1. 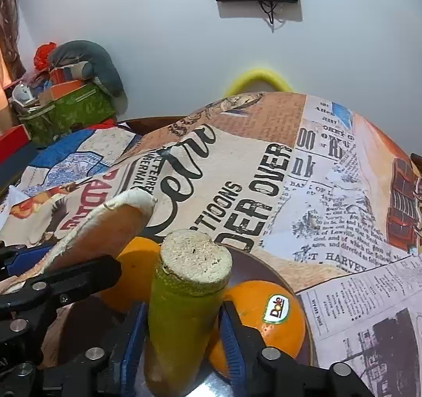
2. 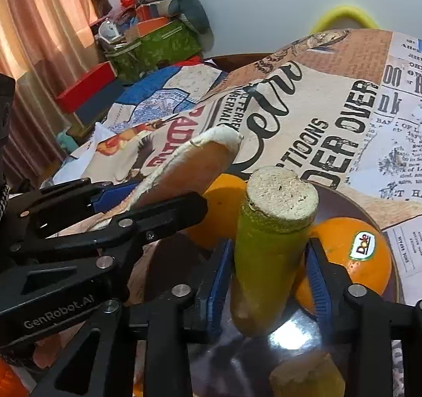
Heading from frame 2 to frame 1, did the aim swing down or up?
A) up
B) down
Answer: A
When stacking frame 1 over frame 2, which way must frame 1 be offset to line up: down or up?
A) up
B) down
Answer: A
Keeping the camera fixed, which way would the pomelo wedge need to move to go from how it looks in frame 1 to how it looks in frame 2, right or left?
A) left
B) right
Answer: B
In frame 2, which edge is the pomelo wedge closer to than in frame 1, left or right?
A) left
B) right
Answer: B
